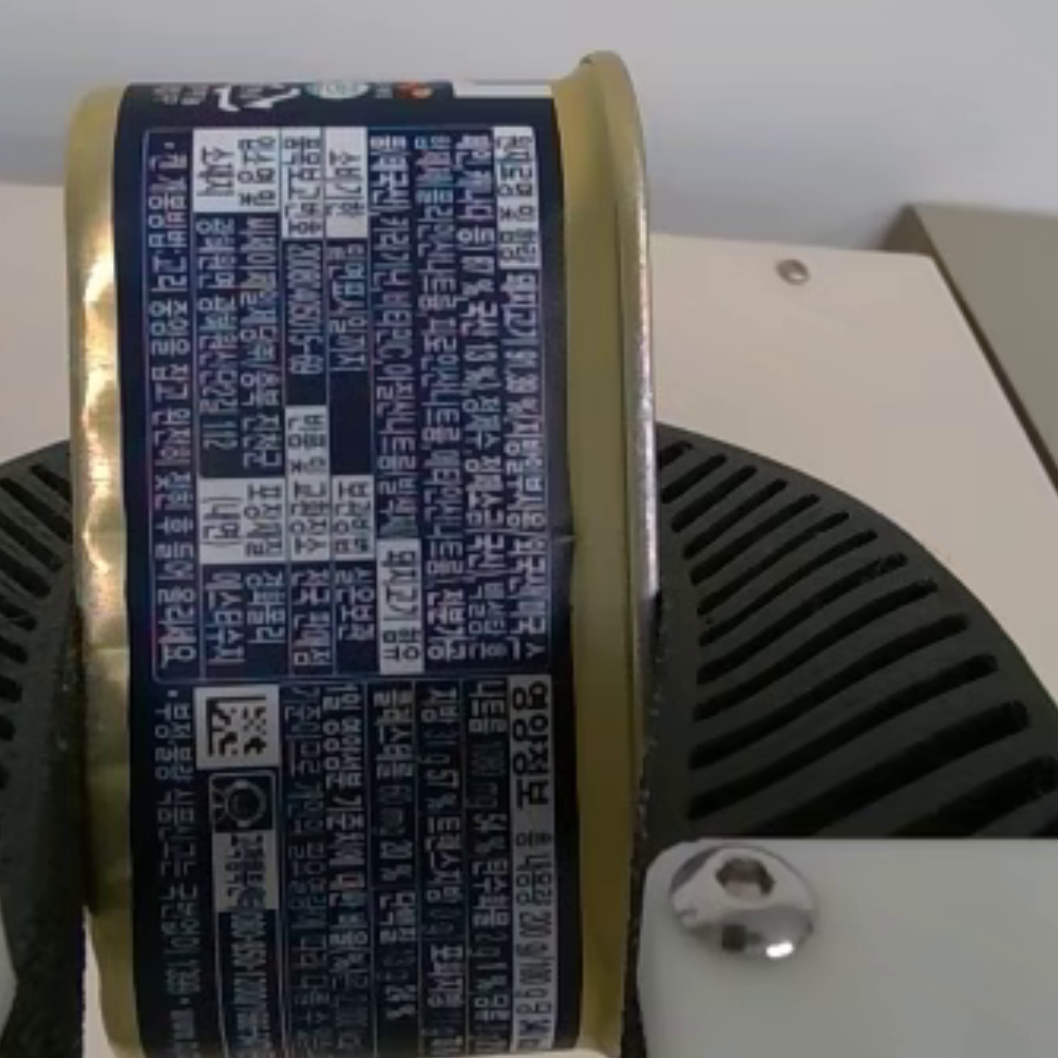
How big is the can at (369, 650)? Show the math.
Physical size ≈ 7.5 cm
Opposite edges: (350, 82), (384, 1054)
Size in pixels = sqrt((384 - 350)^2 + (1054 - 82)^2) = 973 px
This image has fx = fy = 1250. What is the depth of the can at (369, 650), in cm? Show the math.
Depth = focal length * physical size / size in pixels = 1250 * 7.5 / 973 = 9.6 cm
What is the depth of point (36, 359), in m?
0.430
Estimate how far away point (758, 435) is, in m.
0.489
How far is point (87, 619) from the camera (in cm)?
9.3
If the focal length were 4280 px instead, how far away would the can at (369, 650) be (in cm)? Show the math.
Depth = focal length * physical size / size in pixels = 4280 * 7.5 / 973 = 33.0 cm
